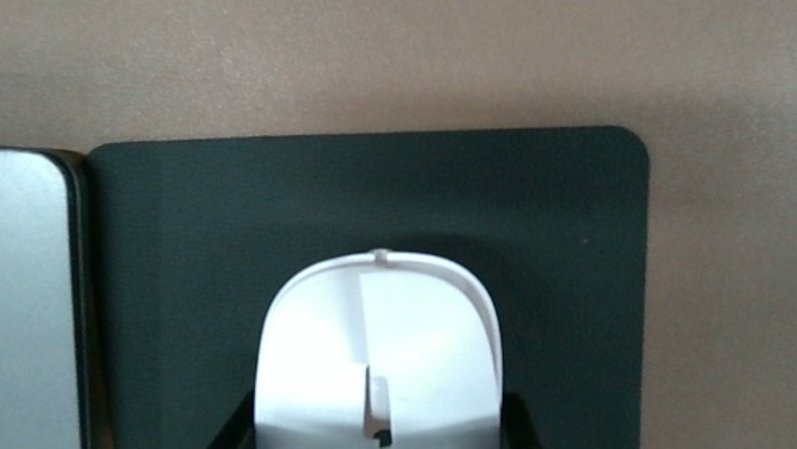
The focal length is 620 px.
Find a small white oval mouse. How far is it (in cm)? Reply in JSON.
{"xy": [379, 375], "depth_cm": 13.0}
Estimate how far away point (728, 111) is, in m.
0.17
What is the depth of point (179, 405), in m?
0.18
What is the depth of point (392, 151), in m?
0.17
